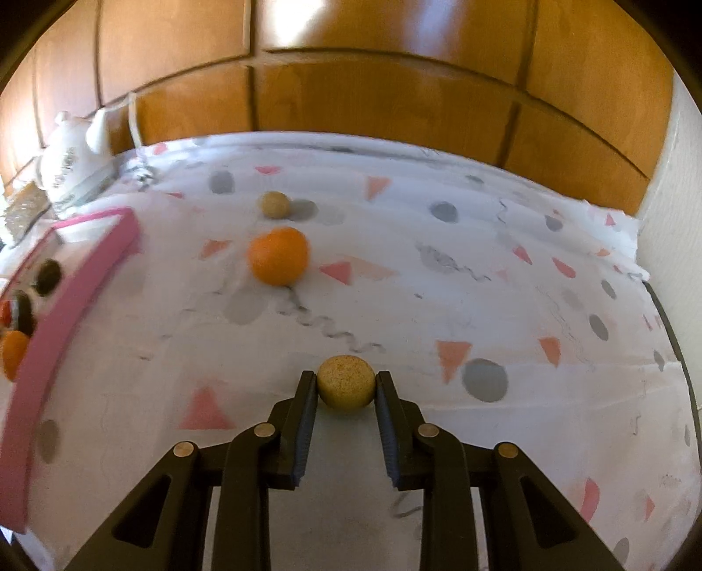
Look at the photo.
Q1. Which one is deeper in the image, the small tan round fruit at pixel (x=346, y=382) or the surface at (x=128, y=283)?
A1. The surface at (x=128, y=283)

Q2. I want the one farther from the camera, the surface at (x=226, y=432) or the surface at (x=560, y=204).
A2. The surface at (x=560, y=204)

Q3. Depth-wise, the surface at (x=132, y=330) or the surface at (x=519, y=271): which comes first?
A3. The surface at (x=132, y=330)

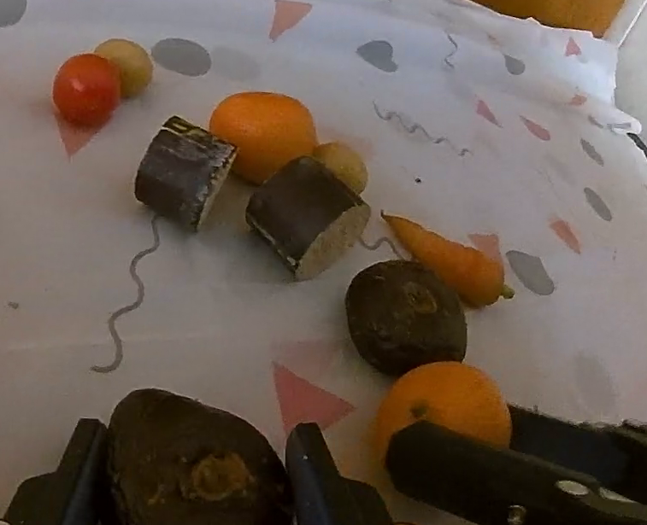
Q4. Which one is deeper in the image, the surface at (x=509, y=428) or the surface at (x=285, y=487)?
A4. The surface at (x=509, y=428)

Q5. I want the one farther from the camera, the dark brown fruit at pixel (x=202, y=511) or the surface at (x=121, y=237).
A5. The surface at (x=121, y=237)

Q6. Depth-wise, the surface at (x=86, y=324) or the surface at (x=337, y=198): which comes first?
A6. The surface at (x=86, y=324)

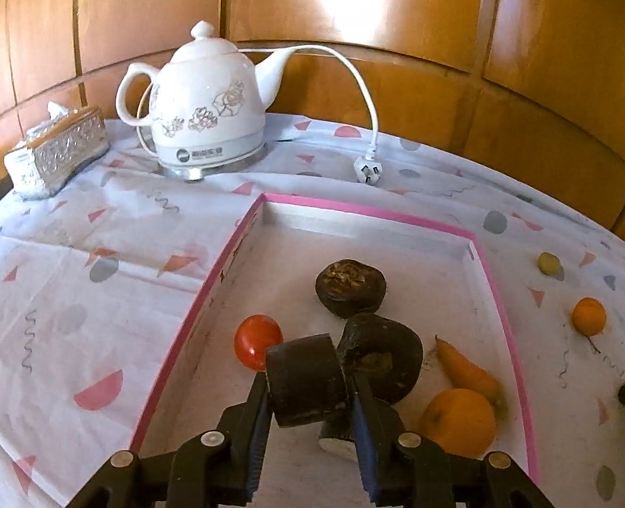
Q7. Which one is deeper in the image, the surface at (x=274, y=210) or the red tomato at pixel (x=255, y=341)?
A7. The surface at (x=274, y=210)

Q8. I want the one farther from the camera, the orange at pixel (x=458, y=421) or the white electric kettle at pixel (x=207, y=105).
A8. The white electric kettle

Q9. Depth-wise, the surface at (x=534, y=459) or the small carrot at pixel (x=467, y=370): which comes first?
A9. The surface at (x=534, y=459)

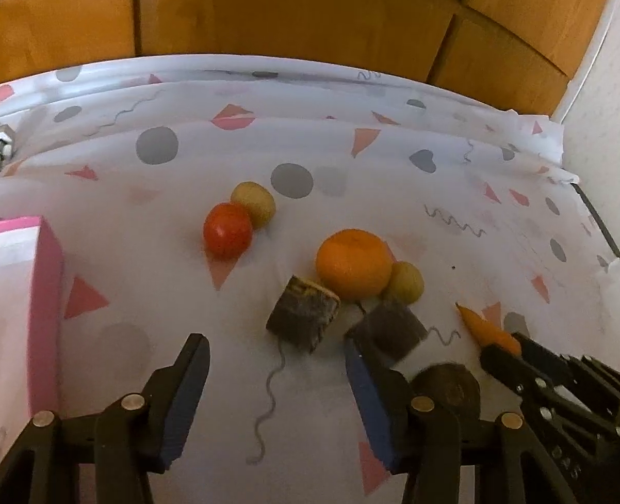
Q10. Which one is deeper in the image, the pink-rimmed tray at pixel (x=37, y=269) or the tomato at pixel (x=227, y=230)?
A10. The tomato

Q11. I want the one farther from the camera, the surface at (x=365, y=249) or the surface at (x=238, y=130).
A11. The surface at (x=238, y=130)

Q12. Depth-wise, the carrot at pixel (x=485, y=329) or the surface at (x=277, y=437): which comes first?
A12. The surface at (x=277, y=437)

